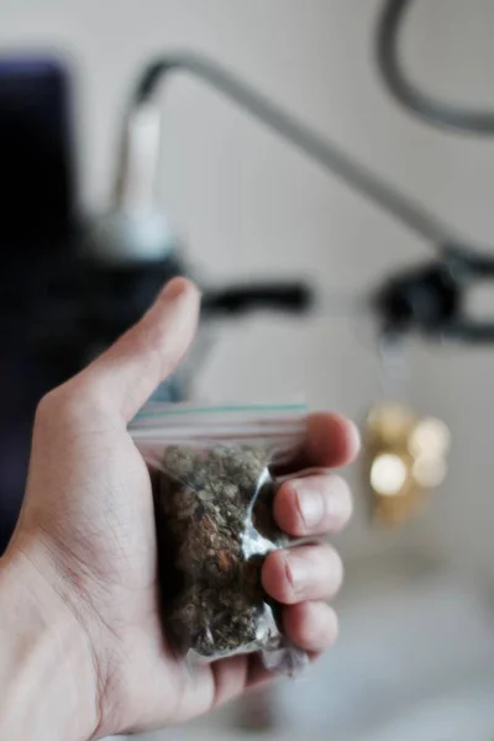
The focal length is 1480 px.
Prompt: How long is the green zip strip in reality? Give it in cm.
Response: 5.5

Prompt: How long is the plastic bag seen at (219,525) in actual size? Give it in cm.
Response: 7.7

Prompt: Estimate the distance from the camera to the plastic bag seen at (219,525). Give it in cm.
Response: 45.1

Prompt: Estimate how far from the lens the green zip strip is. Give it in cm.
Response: 47.3

